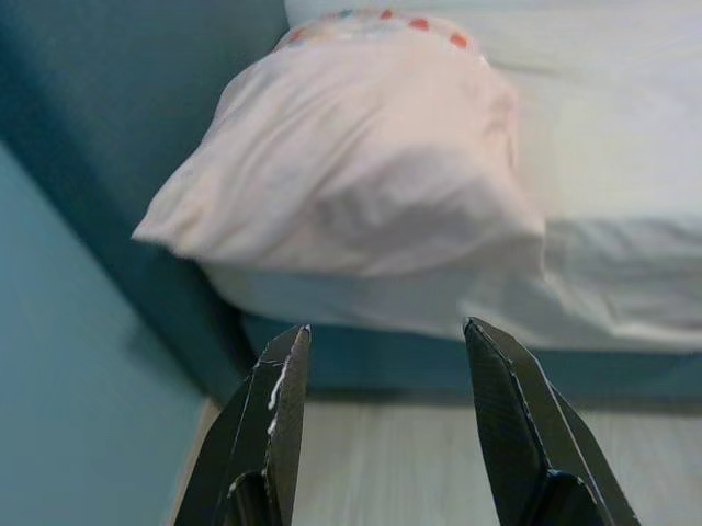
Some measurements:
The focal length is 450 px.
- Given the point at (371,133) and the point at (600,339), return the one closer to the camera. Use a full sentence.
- The nearer to the camera, of the point at (371,133) and the point at (600,339), is the point at (371,133).
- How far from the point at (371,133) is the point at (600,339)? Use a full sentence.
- distance from the point at (600,339) to the point at (371,133) is roughly 402 mm
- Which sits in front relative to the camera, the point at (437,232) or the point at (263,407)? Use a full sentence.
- Between the point at (437,232) and the point at (263,407), the lens is nearest to the point at (263,407).
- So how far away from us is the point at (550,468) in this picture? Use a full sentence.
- The camera is separated from the point at (550,468) by 67 mm.
